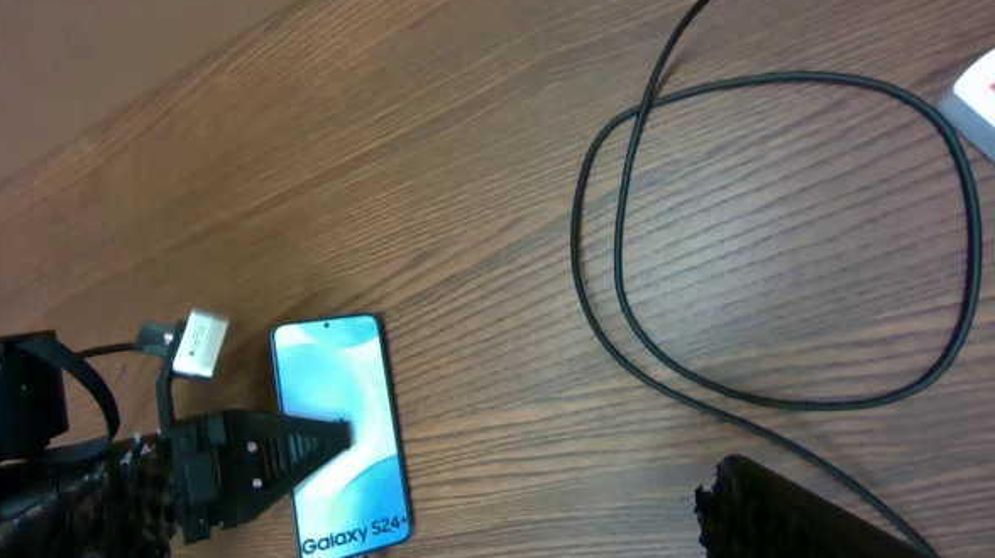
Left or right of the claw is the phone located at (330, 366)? left
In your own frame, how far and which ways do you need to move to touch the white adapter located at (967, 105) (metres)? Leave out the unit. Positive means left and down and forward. -0.249, -0.039, +0.205
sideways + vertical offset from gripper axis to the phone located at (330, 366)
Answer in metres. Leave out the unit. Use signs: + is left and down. +0.082, +0.137
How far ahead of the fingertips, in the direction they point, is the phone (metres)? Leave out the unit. 0.243
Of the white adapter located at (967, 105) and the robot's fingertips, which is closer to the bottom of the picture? the robot's fingertips
